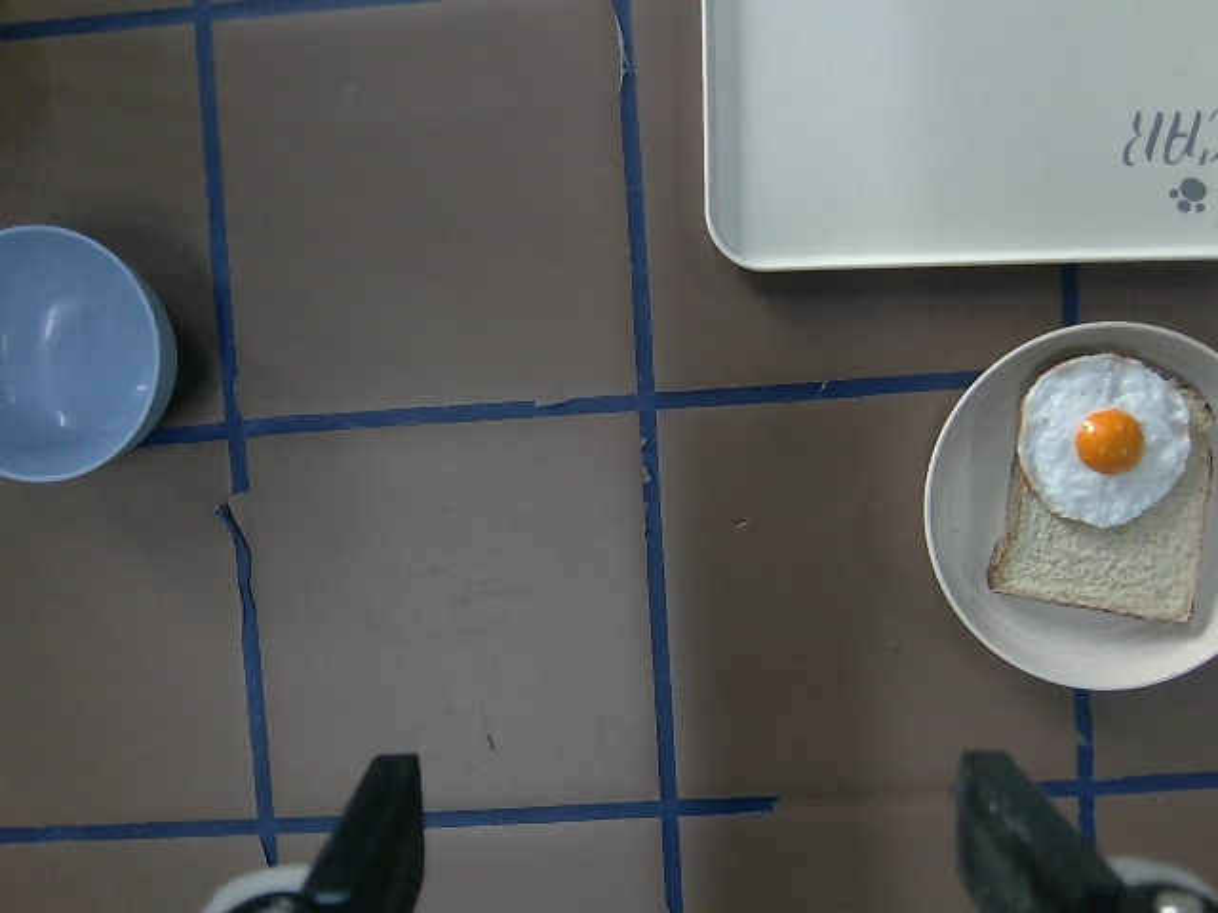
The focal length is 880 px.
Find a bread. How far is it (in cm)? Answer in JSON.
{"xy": [1135, 569], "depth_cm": 48.0}
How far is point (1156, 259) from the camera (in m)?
0.483
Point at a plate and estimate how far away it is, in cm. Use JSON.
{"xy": [1080, 647], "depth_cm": 49.2}
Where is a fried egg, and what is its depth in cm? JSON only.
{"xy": [1106, 446], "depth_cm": 46.2}
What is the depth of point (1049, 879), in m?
0.115
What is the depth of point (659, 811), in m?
0.518
